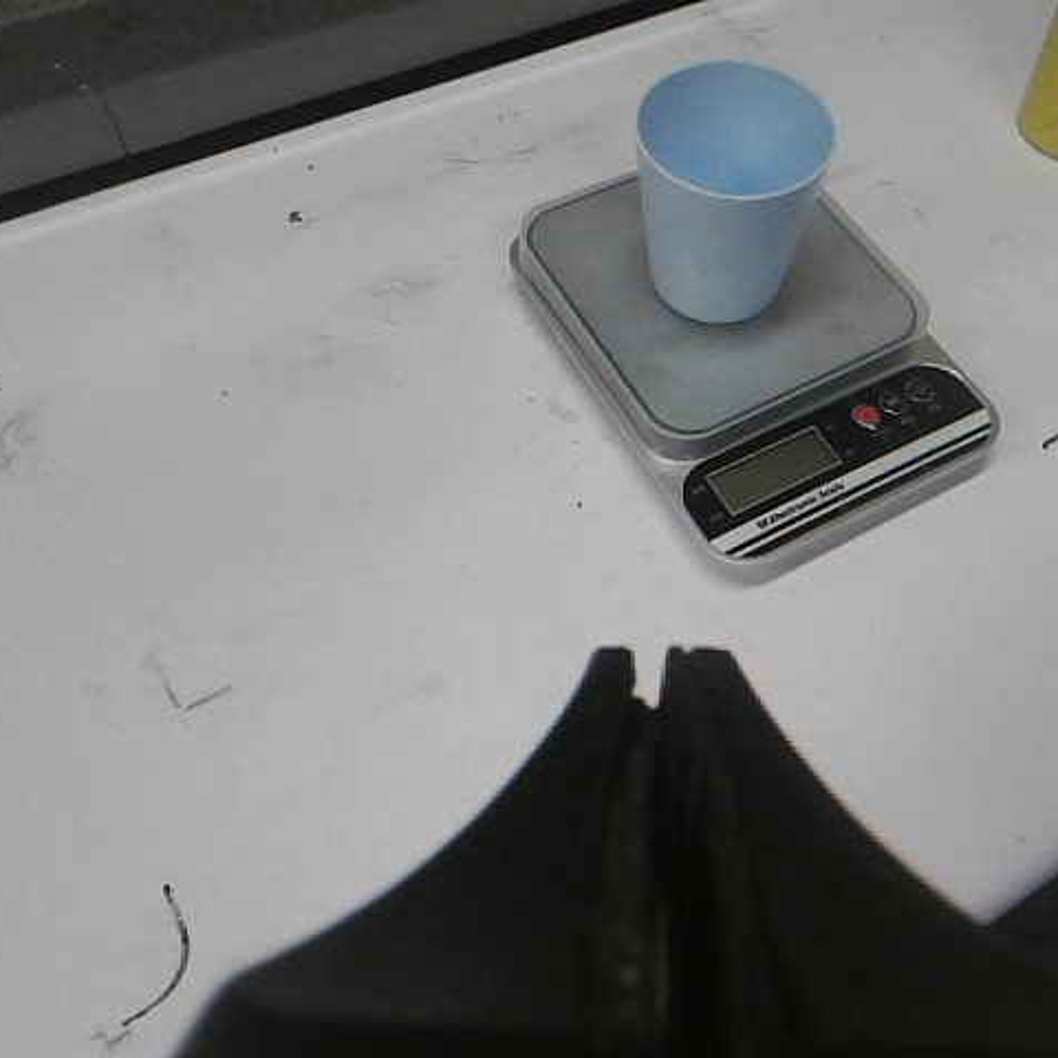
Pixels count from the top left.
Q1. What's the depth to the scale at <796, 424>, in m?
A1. ~0.453 m

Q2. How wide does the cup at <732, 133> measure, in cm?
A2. ~6.5 cm

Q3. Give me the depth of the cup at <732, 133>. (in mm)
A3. ~433 mm

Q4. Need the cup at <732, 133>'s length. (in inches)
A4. ~3.9 in

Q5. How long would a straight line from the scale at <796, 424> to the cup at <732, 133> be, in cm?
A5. ~12.0 cm

